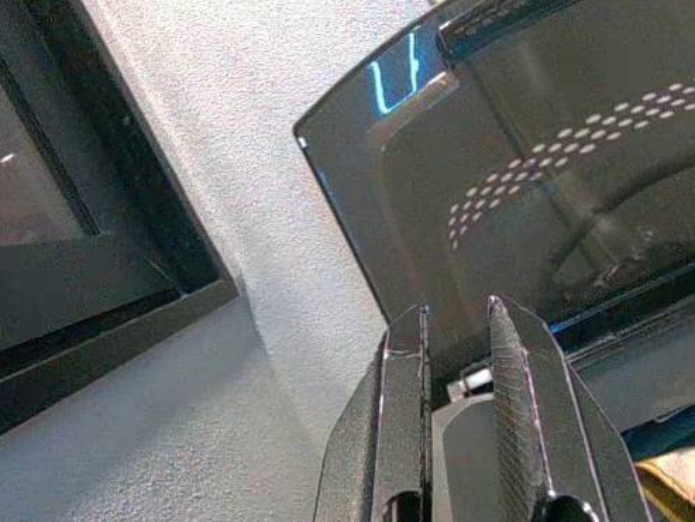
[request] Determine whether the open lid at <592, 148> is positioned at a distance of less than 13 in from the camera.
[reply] No
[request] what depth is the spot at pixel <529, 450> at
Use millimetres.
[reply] The depth is 71 mm.
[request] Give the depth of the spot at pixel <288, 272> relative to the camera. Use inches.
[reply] That's 26.5 in.
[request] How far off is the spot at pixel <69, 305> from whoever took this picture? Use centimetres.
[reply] Approximately 44.3 cm.
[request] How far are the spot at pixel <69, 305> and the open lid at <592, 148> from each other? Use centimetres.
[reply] Roughly 43.3 cm.
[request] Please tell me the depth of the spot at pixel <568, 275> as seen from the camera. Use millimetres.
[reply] Around 479 mm.
